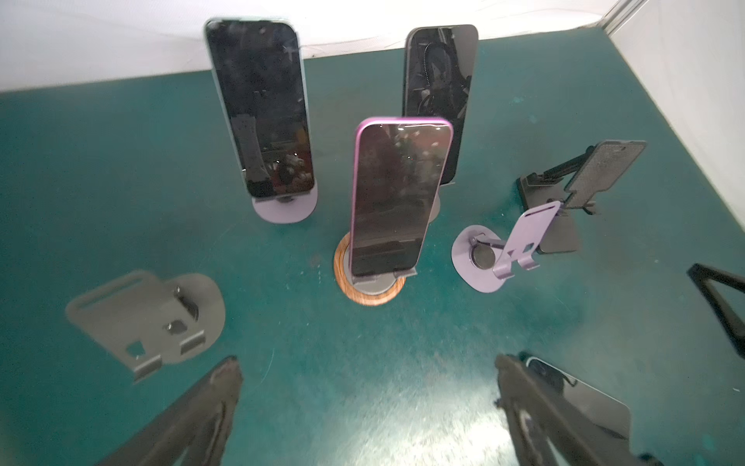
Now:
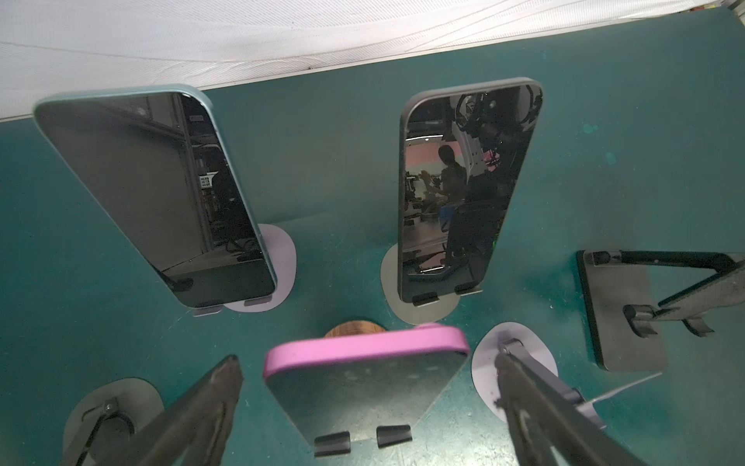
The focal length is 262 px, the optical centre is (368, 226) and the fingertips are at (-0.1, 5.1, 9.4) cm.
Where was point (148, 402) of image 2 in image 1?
[207, 290]
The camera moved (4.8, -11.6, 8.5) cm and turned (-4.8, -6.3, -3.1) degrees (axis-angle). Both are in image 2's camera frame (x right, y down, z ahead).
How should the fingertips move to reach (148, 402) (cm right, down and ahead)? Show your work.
In image 1: (207, 290)
Lens distortion: small
Corrected for the turn = (207, 290) rotated by (4.8, 6.3, 3.1) degrees = (244, 257)
Shift in y = 257 − 402 = -145 px
Pixels from centre = 257 − 226 = 31 px
Depth = (focal length × move down − pixels from centre × move ahead) ÷ shift = (262 × (-11.6) − 31 × 8.5) ÷ (-145) = (-3039.2 − 263.5) ÷ (-145) = -3302.7 ÷ (-145) = 22.8 cm
Right of the camera ≈ -19.2 cm
Down from the camera ≈ 14.4 cm
Offset = (right, down, depth) − fingertips = (-19.2, 14.4, 22.8) − (-0.1, 5.1, 9.4) = (-19.1, 9.3, 13.4) cm
Would closing now pinch that exact spot? no
